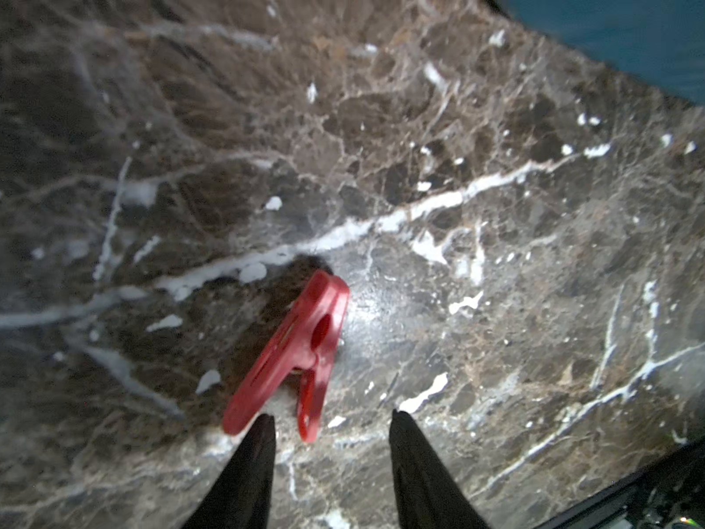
How far must the arm move sideways so the gripper is aligned with the red clothespin seen at <302, 342>? Report lengths in centimeters. Answer in JSON. Positive means right.

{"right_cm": -0.8}

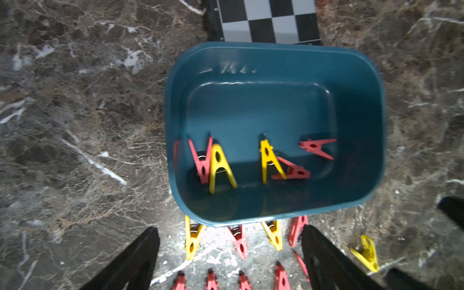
How far must the arm move sideways so the gripper is aligned with the black-and-grey checkered board seen at <276, 21>? Report lengths in centimeters. Answer in JSON. Count right as positive.

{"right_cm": 6.1}

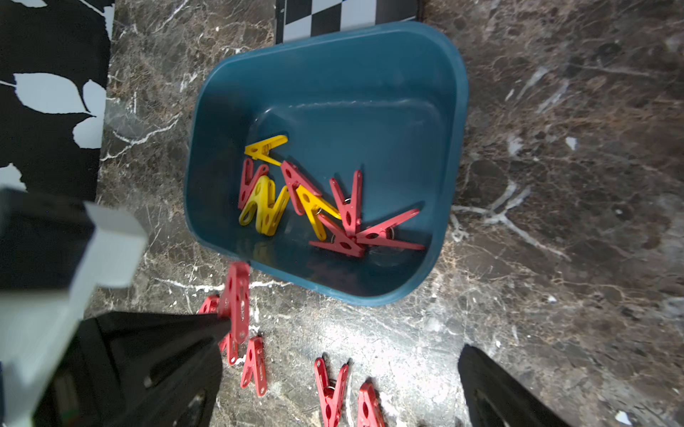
How far must the arm move sideways so the gripper is aligned with the black-and-grey checkered board seen at <305, 18>? Report lengths in centimeters. Answer in JSON. Count right as positive.

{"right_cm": -3.4}

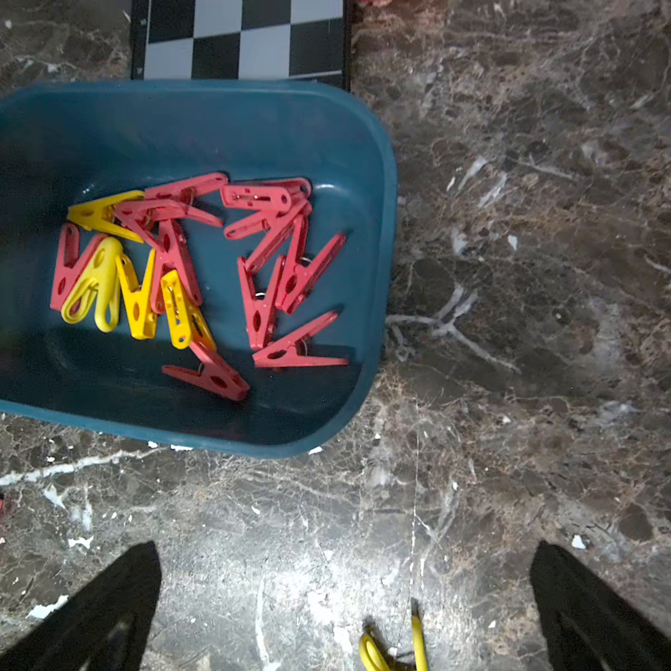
How far must the arm move sideways so the gripper is aligned with the checkered board seen at <193, 38>? Report lengths in centimeters. Answer in JSON. Count right as positive.

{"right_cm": -9.6}

